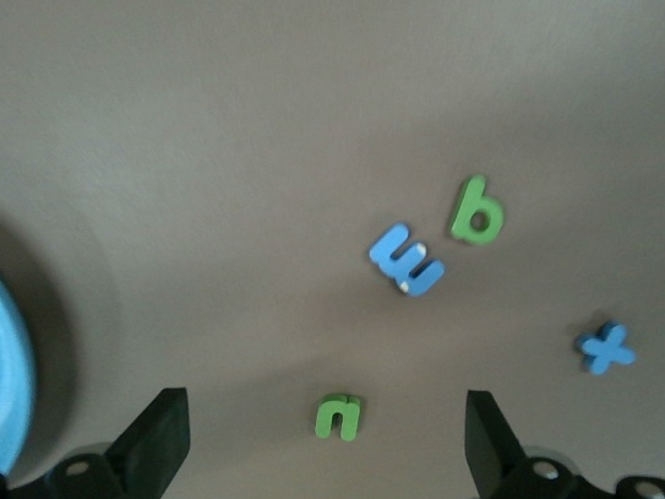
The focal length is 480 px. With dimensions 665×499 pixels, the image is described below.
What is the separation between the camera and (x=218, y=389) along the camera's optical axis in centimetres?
27.3

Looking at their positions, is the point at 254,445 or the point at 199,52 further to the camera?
the point at 254,445

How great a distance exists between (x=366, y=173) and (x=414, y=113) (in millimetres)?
39

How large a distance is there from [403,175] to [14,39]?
20.6 centimetres

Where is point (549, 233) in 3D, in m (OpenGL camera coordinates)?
(0.116, 0.008, -0.247)

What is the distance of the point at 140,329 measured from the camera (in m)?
0.267

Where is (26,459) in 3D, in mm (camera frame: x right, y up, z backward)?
(-178, -122, -287)

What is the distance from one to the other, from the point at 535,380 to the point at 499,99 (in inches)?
6.16

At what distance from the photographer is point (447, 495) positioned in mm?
283

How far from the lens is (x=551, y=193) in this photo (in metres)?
0.243

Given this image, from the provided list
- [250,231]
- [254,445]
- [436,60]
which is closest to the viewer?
[436,60]

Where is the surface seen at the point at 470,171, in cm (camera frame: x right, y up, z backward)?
(7.2, 4.1, -24.2)

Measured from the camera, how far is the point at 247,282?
0.260 meters

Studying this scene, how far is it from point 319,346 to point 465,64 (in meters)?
0.167

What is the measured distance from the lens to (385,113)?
238 mm

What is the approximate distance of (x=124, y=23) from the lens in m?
0.235

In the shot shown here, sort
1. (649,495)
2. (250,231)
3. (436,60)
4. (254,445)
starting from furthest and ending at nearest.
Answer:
(254,445), (250,231), (436,60), (649,495)

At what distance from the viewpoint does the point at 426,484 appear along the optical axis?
28.2 centimetres

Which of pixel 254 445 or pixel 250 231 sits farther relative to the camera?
pixel 254 445

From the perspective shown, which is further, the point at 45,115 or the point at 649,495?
the point at 45,115

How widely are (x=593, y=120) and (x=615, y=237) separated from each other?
0.063 meters

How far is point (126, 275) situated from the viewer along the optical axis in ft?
0.858

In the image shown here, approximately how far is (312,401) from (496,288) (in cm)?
12.1
